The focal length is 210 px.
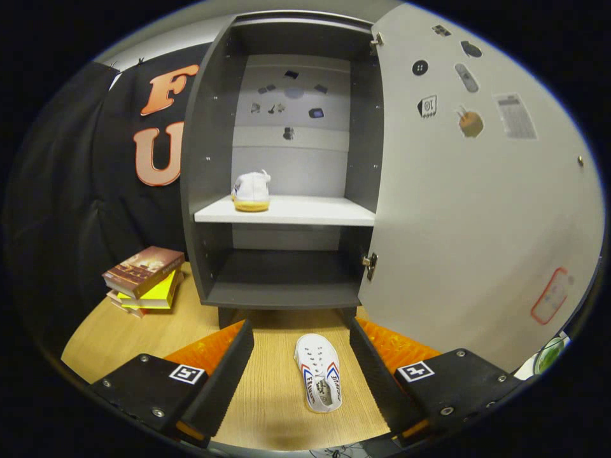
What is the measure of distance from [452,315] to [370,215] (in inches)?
10.60

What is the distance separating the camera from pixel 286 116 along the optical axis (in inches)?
21.14

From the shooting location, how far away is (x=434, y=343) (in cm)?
18.0

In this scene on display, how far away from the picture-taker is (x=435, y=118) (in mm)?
193

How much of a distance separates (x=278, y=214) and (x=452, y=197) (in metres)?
0.262

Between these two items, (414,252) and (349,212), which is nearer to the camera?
(414,252)

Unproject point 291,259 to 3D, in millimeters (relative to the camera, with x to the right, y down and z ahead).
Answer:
(-36, 92, 549)

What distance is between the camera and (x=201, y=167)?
347 millimetres

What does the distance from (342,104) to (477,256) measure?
2.026 feet

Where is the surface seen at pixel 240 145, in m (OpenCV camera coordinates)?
(-0.190, -0.281, 0.548)

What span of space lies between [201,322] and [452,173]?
1.851ft

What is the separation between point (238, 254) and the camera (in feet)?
1.814

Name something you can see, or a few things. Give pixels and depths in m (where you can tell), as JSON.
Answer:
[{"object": "wooden floor", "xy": [101, 338]}, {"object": "open shoe cabinet", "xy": [285, 165], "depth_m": 0.584}]

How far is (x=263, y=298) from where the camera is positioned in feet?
1.224

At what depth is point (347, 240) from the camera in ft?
1.779

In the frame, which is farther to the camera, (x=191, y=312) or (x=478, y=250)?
(x=191, y=312)

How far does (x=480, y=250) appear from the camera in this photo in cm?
14.7

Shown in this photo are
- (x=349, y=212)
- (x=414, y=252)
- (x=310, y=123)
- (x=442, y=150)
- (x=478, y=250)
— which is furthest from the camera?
(x=310, y=123)
